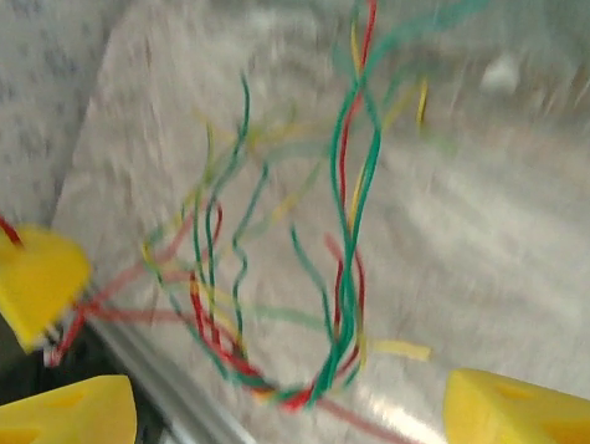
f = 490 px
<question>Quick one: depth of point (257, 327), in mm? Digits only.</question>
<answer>373</answer>
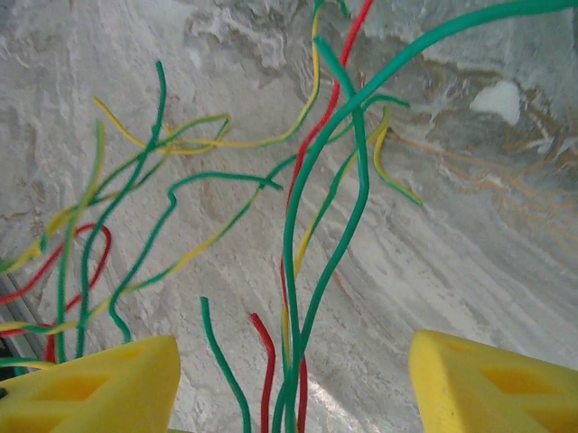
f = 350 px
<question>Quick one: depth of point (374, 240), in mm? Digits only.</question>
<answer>177</answer>
